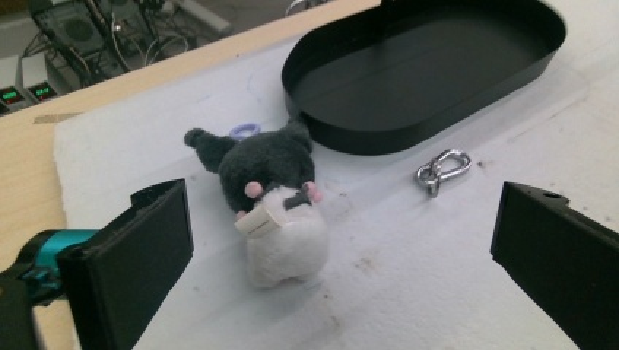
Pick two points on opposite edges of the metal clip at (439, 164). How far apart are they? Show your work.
True size: about 2.2 cm
Edges: (433, 157), (451, 179)
Apparent size = sqrt((451 - 433)^2 + (179 - 157)^2) = 28 px
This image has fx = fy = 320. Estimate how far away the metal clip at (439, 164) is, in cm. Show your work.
Distance = focal length * true size / apparent size = 320 * 2.2 / 28 = 25.1 cm
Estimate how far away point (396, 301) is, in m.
0.20
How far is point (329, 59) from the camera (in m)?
0.34
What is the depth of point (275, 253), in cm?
16.6
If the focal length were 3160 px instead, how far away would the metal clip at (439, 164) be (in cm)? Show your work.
Distance = focal length * true size / apparent size = 3160 * 2.2 / 28 = 248.3 cm
